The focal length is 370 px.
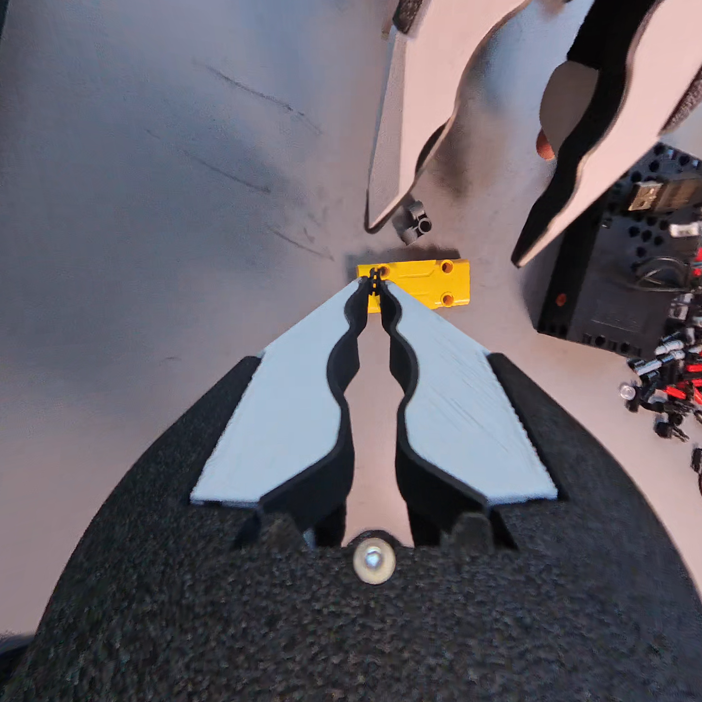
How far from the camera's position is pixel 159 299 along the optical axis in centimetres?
17.2

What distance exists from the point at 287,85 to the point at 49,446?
19.1cm

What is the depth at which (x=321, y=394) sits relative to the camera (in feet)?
0.281

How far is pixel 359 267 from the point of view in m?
0.176

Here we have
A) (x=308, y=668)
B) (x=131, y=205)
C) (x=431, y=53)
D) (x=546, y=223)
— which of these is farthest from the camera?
(x=131, y=205)

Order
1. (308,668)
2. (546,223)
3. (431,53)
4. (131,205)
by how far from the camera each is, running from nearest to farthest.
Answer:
(308,668) → (431,53) → (546,223) → (131,205)

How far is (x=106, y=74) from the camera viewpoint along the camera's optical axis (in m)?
0.149

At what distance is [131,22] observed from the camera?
0.146 meters

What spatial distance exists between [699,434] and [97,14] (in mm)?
391

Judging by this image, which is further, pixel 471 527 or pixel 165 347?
pixel 165 347

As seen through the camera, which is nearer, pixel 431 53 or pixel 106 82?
pixel 431 53

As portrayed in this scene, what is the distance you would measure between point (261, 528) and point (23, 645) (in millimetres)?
221

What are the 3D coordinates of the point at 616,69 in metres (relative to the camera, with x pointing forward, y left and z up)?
(0.101, -0.081, 0.085)

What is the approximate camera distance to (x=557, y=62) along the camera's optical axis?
170 millimetres

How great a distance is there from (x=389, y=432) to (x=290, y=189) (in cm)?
13.2

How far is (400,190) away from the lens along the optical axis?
12.4 centimetres

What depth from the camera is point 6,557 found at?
0.189 m

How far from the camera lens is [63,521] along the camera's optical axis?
0.620 feet

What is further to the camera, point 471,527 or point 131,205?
point 131,205

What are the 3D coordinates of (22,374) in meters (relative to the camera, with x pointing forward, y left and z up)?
(0.172, 0.139, -0.009)

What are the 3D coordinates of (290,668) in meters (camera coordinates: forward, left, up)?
(0.046, 0.007, -0.036)

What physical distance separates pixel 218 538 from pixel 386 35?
198 mm
